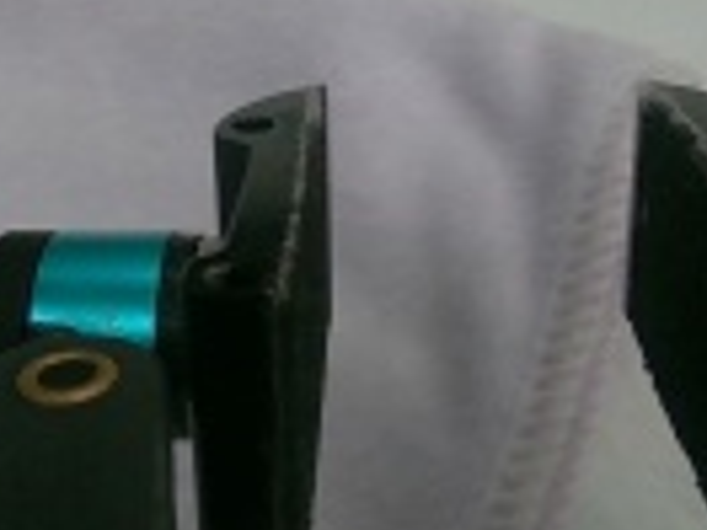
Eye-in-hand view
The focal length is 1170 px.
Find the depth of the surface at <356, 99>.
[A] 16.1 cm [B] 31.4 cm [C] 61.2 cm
[A] 16.1 cm
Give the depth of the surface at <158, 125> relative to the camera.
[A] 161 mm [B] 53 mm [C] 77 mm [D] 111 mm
[A] 161 mm
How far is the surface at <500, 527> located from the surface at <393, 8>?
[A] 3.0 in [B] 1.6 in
[A] 3.0 in
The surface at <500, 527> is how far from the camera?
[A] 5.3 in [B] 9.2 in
[A] 5.3 in
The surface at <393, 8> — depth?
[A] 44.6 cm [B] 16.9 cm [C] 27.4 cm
[B] 16.9 cm
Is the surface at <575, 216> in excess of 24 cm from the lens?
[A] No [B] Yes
[A] No
